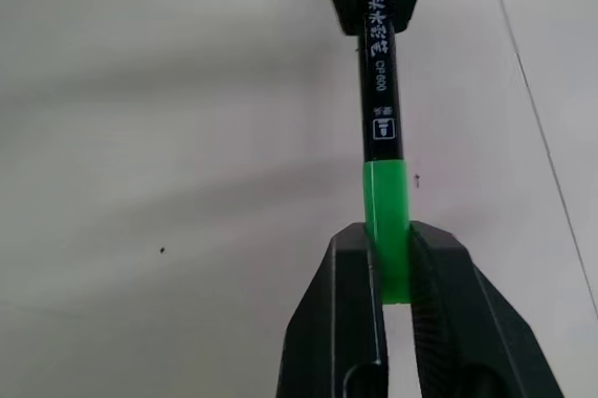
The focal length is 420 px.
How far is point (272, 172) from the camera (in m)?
0.161
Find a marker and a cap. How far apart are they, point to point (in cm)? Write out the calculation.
Marker: at (378, 78), depth ≈ 10.4 cm
Cap: at (389, 215), depth ≈ 9.5 cm
Gap in the image plane ≈ 3.4 cm
Depth gap = 10.4 - 9.5 = 0.9 cm
Distance = √(gap in the image plane² + depth gap²) = √(3.4² + 0.9²) = 3.5 cm
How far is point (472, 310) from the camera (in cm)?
6.5
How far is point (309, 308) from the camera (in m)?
0.068
